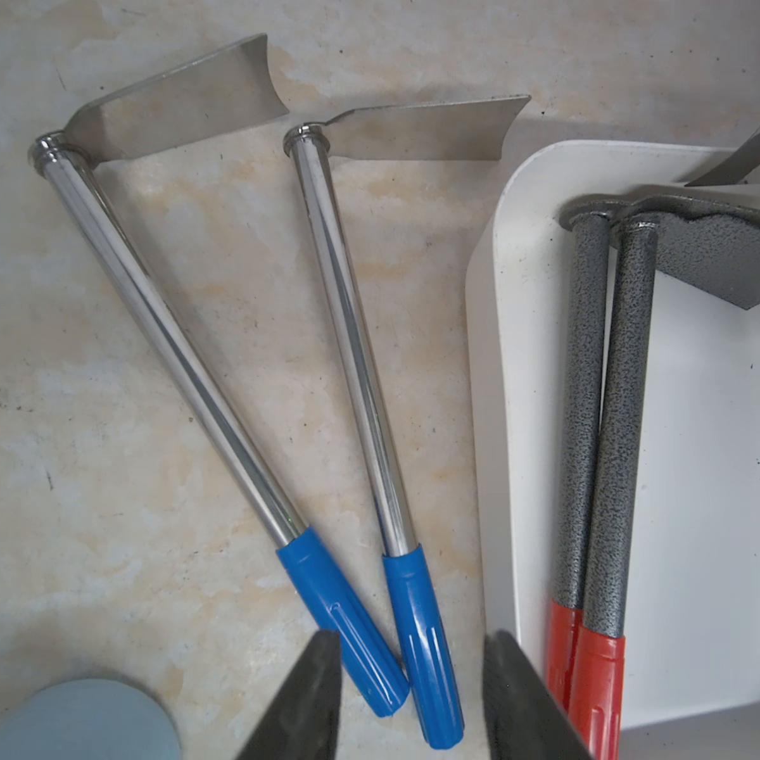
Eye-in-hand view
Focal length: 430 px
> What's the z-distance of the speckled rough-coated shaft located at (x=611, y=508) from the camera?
Around 24.2 centimetres.
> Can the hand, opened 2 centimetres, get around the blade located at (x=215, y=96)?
no
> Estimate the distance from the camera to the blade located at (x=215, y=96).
About 23.5 centimetres.
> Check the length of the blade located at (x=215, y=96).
11.2 centimetres end to end.
